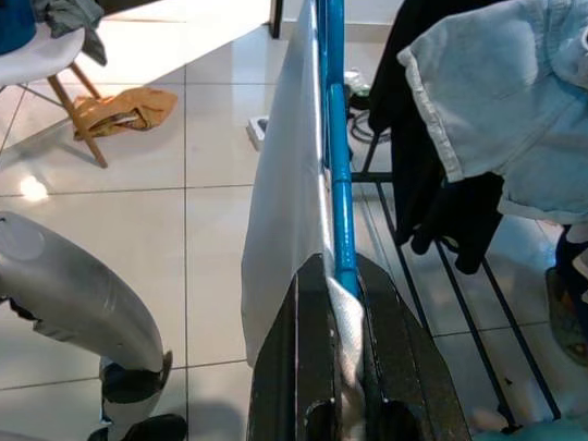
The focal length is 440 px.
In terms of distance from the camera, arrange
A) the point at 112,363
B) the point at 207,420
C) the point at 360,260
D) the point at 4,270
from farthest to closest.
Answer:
the point at 207,420 > the point at 112,363 > the point at 4,270 > the point at 360,260

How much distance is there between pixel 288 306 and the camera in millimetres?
78

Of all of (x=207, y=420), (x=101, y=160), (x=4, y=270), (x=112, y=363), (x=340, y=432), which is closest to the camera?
(x=340, y=432)

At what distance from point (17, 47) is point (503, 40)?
1.135 m

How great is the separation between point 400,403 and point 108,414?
0.781 meters

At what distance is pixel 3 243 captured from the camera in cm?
45.1

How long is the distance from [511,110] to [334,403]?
0.661 m

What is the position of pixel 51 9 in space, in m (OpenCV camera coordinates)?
(-0.639, -0.557, 1.144)

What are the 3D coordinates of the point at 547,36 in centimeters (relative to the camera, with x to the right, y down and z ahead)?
(32.7, -23.8, 55.6)

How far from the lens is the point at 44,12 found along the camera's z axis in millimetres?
1147

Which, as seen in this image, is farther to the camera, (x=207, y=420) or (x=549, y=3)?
(x=207, y=420)

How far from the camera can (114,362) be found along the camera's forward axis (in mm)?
627

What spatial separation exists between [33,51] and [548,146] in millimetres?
1190

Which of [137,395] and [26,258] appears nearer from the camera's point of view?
[26,258]

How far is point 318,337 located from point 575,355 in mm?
1431

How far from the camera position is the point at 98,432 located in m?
0.897

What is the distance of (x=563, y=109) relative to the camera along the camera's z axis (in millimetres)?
574

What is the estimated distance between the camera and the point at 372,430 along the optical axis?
0.220ft

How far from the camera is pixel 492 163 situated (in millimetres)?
686

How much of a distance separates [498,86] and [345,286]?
25.11 inches

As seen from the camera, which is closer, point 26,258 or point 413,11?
point 26,258

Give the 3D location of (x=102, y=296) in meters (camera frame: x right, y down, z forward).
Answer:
(-0.225, 0.089, 0.519)

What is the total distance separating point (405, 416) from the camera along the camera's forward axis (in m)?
0.064
